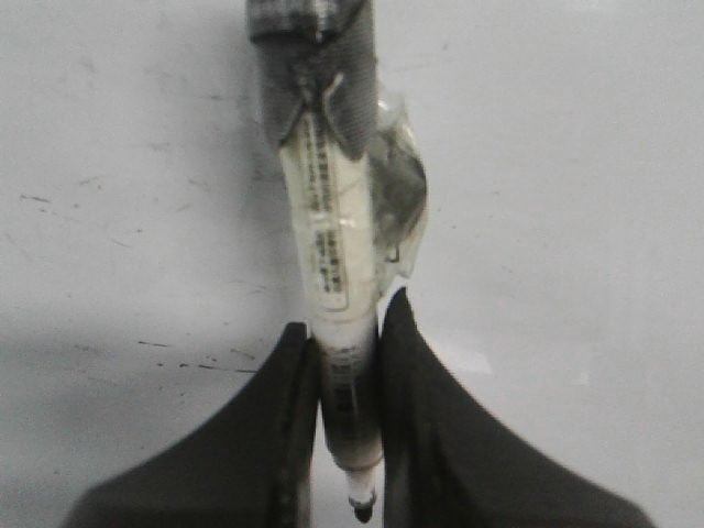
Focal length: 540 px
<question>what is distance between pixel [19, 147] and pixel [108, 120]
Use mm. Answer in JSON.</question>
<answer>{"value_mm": 25}</answer>
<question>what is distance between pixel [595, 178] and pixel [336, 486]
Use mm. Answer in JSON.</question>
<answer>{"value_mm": 128}</answer>
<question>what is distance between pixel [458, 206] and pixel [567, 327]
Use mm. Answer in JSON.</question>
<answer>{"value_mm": 51}</answer>
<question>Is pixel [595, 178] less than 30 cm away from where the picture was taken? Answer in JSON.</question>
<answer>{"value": true}</answer>
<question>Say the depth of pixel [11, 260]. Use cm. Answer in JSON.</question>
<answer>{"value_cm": 15.0}</answer>
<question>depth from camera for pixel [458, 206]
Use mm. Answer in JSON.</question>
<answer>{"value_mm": 143}</answer>
